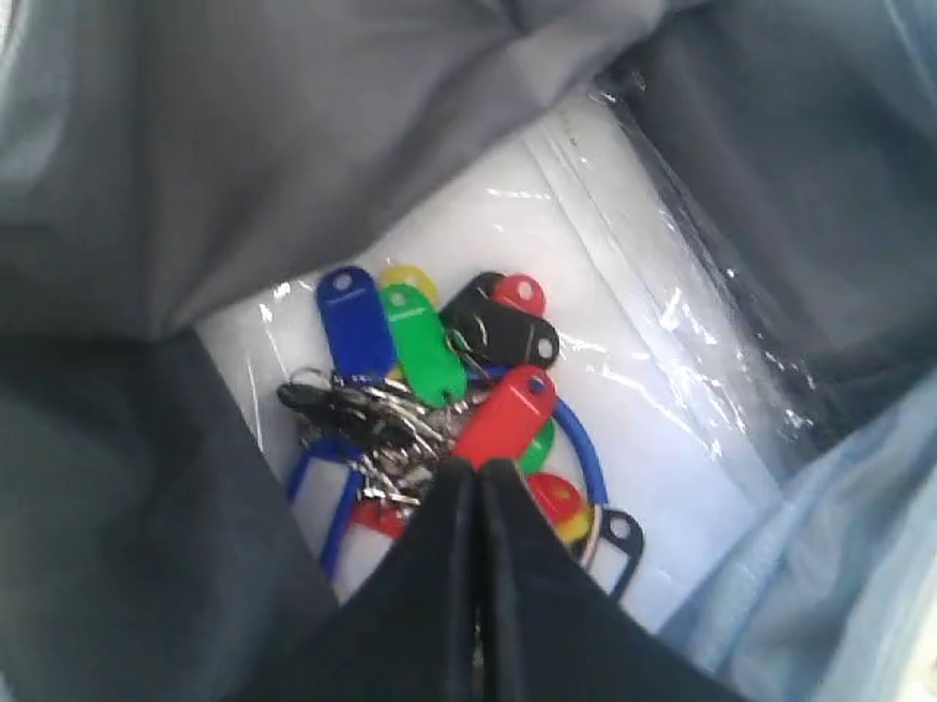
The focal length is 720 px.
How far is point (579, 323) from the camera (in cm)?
28.7
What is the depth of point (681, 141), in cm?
30.6
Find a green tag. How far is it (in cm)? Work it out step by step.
Position in the image: (434, 372)
Opposite edges: (392, 286), (448, 402)
Size in the image = sqrt((448 - 392)**2 + (402 - 286)**2) = 129 px
Real size ~ 4.6 cm
Distance = focal length * real size / size in the image = 720 * 4.6 / 129 = 25.7 cm
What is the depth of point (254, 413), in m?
0.245
